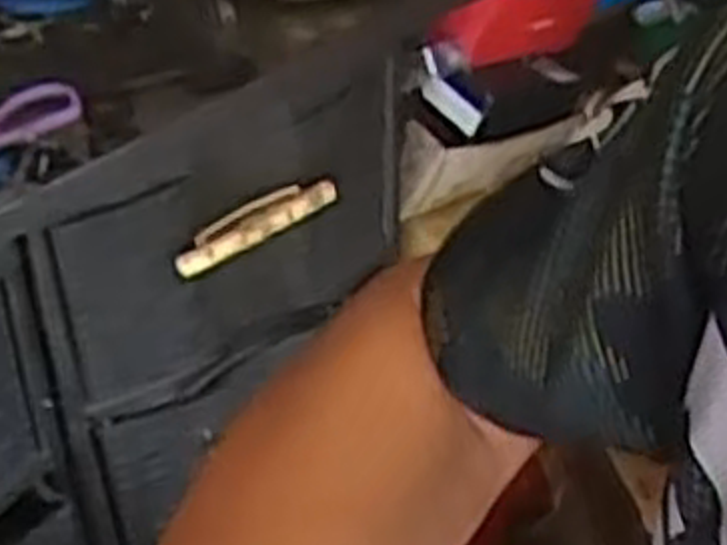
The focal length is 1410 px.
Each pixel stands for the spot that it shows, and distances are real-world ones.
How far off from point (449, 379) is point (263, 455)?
61 millimetres

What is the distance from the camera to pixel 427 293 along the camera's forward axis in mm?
439

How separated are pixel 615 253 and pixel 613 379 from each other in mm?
39

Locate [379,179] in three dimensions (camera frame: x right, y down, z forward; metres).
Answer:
(0.012, -0.075, 1.134)

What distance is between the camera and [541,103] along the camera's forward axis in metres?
1.374

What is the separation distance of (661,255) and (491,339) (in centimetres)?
9.0

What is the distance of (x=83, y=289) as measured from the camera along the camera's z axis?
1.011 meters

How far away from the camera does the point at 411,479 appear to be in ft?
1.417

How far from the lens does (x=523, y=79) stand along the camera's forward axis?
4.360ft

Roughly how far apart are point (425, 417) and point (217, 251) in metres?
0.613

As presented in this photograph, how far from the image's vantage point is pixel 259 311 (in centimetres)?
111.4

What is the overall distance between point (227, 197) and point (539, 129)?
0.457 meters

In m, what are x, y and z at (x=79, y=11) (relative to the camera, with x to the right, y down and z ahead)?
(-0.221, -0.203, 1.085)

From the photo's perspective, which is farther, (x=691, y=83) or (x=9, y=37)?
(x=9, y=37)

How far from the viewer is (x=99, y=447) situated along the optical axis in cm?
111.1

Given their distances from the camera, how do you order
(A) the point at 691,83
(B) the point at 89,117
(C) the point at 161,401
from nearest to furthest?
(A) the point at 691,83 < (B) the point at 89,117 < (C) the point at 161,401

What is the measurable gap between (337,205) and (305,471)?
70.4 centimetres

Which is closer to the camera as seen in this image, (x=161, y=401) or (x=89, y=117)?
(x=89, y=117)

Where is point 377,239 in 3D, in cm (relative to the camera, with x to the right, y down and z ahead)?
(1.1, -2.8, 120.1)

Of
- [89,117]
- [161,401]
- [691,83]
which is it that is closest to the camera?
[691,83]

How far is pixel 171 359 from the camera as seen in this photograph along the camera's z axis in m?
1.096

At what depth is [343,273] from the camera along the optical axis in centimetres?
117.3
